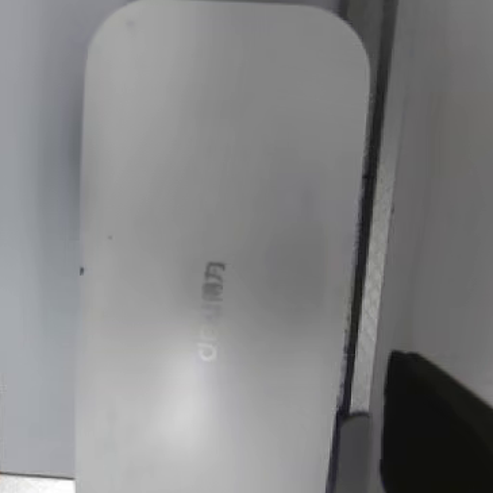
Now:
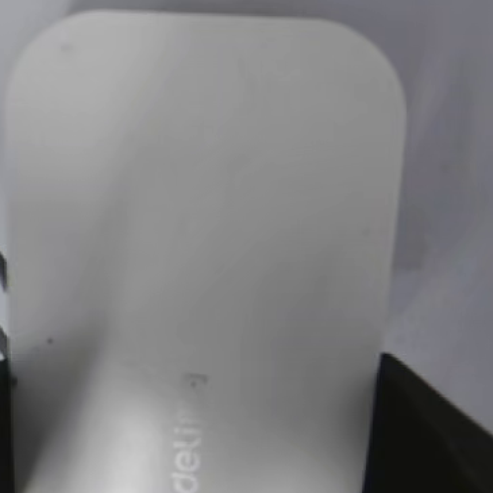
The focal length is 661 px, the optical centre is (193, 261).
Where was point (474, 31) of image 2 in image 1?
out of view
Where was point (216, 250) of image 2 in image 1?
out of view
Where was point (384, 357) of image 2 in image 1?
on the gripper
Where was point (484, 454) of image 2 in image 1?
on the gripper
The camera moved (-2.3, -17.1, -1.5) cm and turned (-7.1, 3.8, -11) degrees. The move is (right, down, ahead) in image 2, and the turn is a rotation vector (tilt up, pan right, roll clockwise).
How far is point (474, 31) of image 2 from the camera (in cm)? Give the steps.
In image 1: out of view, so can't triangulate
Depth ≈ 13.2 cm
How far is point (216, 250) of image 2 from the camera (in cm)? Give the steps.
In image 1: out of view, so can't triangulate
Depth ≈ 10.9 cm
